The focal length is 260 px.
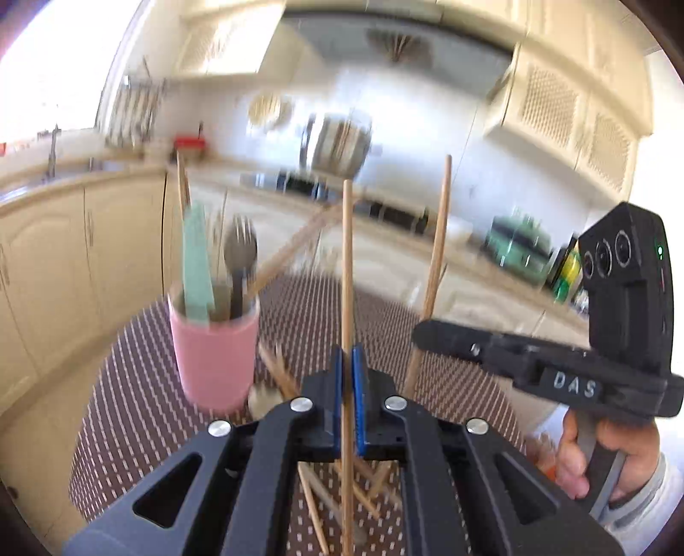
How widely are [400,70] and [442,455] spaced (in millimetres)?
1510

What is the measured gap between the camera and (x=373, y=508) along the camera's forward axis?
162 millimetres

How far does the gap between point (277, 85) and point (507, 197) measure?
1415 millimetres

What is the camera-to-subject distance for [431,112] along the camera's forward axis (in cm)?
106.6

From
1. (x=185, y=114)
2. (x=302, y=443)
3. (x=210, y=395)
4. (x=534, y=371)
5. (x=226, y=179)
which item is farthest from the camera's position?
(x=185, y=114)

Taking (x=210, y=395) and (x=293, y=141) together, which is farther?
(x=293, y=141)

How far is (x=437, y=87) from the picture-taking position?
100.3 cm

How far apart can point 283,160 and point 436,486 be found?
1572mm

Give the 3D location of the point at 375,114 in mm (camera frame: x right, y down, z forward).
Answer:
(165, -896, 1146)

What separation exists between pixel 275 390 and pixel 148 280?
3.925ft

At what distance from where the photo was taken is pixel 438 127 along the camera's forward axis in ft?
3.58

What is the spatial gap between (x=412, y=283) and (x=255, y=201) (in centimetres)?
60.7

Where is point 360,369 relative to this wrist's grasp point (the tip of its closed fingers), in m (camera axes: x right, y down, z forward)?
(0.007, -0.003, -0.030)

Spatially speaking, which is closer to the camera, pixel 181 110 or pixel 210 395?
pixel 210 395

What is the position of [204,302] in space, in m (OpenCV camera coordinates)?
(-0.112, 0.011, 0.191)

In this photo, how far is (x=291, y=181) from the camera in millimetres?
1027

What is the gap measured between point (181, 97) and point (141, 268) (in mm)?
1178

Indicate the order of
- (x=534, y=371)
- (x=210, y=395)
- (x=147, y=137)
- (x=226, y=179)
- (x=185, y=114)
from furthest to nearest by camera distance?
(x=185, y=114), (x=147, y=137), (x=226, y=179), (x=210, y=395), (x=534, y=371)

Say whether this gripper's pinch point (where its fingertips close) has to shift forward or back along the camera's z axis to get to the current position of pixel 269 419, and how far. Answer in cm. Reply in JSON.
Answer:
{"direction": "back", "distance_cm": 6.4}

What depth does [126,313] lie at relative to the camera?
950 mm

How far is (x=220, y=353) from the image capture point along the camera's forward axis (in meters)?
0.19

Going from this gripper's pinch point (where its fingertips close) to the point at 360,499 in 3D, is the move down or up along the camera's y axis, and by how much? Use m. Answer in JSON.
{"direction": "down", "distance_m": 0.142}

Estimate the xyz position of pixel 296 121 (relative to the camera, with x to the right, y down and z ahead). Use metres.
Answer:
(-0.268, -0.937, 1.256)

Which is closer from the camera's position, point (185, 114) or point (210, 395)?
point (210, 395)

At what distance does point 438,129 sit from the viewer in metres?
1.09

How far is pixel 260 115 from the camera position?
4.074ft

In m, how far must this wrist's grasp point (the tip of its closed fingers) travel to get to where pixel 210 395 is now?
0.16
